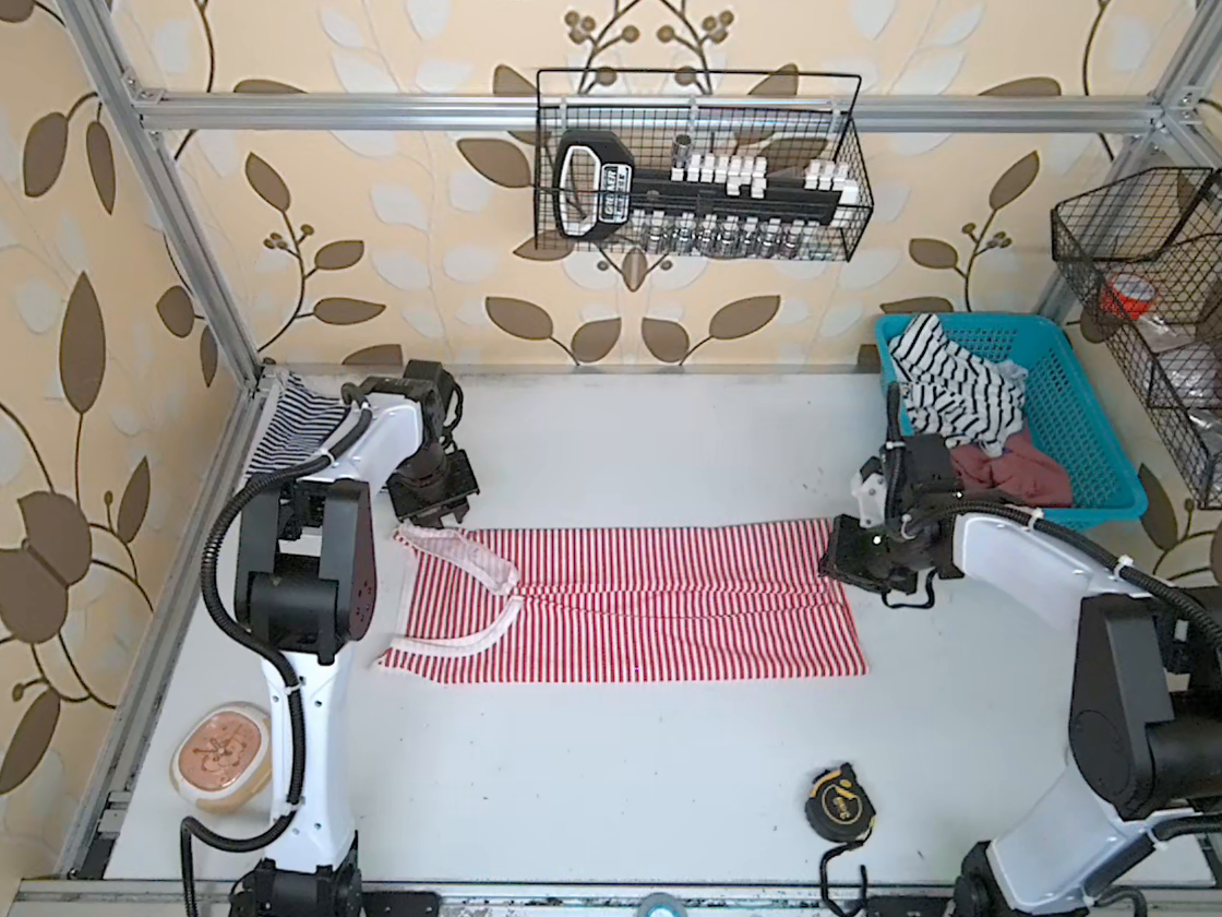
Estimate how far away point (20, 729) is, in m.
0.779
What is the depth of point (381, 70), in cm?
91.1
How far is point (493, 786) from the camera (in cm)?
85.3
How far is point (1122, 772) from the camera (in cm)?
48.3
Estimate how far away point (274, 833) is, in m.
0.647
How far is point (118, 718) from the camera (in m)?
0.945
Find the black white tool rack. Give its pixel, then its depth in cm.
(696, 202), 85.7 cm
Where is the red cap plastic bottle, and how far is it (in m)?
(1178, 352), 0.715 m
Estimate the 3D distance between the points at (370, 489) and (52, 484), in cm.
39.6
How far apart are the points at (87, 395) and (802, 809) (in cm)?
89.1
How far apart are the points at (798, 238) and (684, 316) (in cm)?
31.3
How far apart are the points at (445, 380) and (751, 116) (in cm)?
46.4
